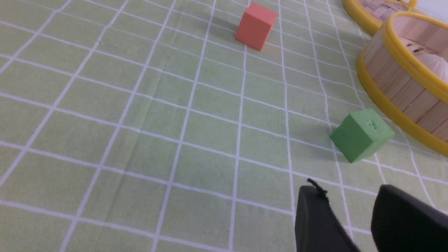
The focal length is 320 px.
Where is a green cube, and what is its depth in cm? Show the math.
Position in the image: (363, 133)
Edge pixels: (341, 151), (380, 117)
Span in the image = √((380 - 341)² + (151 - 117)²) = 52 px
Real span ≈ 4.9 cm
Distance from the camera = focal length × real span / span in the image = 320 × 4.9 / 52 = 30.2 cm
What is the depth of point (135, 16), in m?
0.347
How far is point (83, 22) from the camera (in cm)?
31.2
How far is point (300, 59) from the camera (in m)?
0.400
